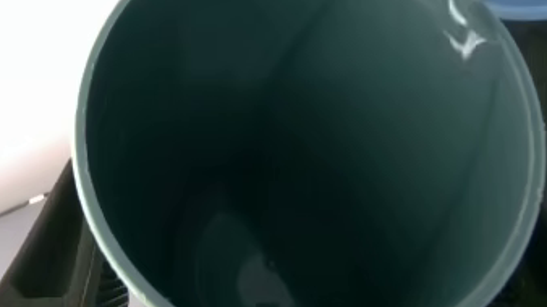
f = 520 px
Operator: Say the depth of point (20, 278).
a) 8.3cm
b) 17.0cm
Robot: a
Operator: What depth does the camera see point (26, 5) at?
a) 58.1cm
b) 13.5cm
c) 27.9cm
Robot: c
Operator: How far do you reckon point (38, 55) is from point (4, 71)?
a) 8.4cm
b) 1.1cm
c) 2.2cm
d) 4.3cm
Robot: c
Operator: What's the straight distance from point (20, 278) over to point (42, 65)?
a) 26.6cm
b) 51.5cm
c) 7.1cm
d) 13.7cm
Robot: a
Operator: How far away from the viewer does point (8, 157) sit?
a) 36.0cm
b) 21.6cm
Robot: a
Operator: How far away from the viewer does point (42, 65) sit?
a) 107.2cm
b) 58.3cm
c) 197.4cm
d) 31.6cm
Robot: d
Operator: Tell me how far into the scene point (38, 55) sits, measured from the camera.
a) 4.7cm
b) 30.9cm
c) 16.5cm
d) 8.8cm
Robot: b
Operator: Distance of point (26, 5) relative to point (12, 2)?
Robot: 0.8cm
